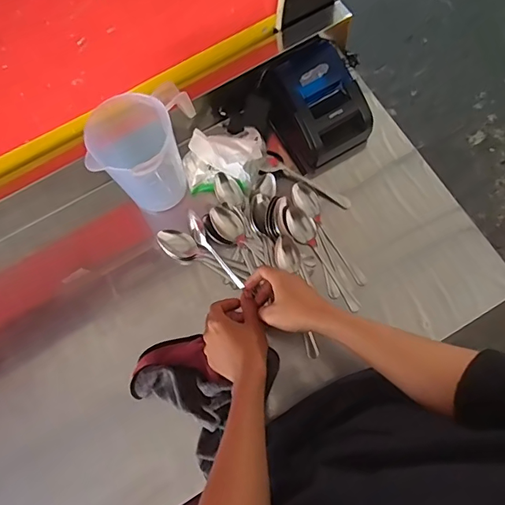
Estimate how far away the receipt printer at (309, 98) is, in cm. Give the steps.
Edge pixels: (288, 54), (344, 154)
Physical size across the line of sight ≈ 17.8 cm
Size in the image = √((344 − 288)² + (154 − 54)²) = 115 px
Focal length ≈ 450 px
Depth = focal length × physical size ÷ size in the image = 450 × 17.8 ÷ 115 = 69.7 cm
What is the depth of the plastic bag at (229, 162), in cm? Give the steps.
Edge pixels: (184, 156), (264, 156)
Physical size across the line of sight ≈ 12.3 cm
Size in the image = 264 − 184 = 80 px
Depth = focal length × physical size ÷ size in the image = 450 × 12.3 ÷ 80 = 69.2 cm
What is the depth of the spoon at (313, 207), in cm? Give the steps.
Edge pixels: (294, 183), (366, 283)
Physical size across the line of sight ≈ 18.7 cm
Size in the image = √((366 − 294)² + (283 − 183)²) = 123 px
Depth = focal length × physical size ÷ size in the image = 450 × 18.7 ÷ 123 = 68.4 cm
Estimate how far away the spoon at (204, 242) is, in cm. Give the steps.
Edge pixels: (188, 211), (241, 290)
Physical size across the line of sight ≈ 14.3 cm
Size in the image = √((241 − 188)² + (290 − 211)²) = 95 px
Depth = focal length × physical size ÷ size in the image = 450 × 14.3 ÷ 95 = 67.7 cm
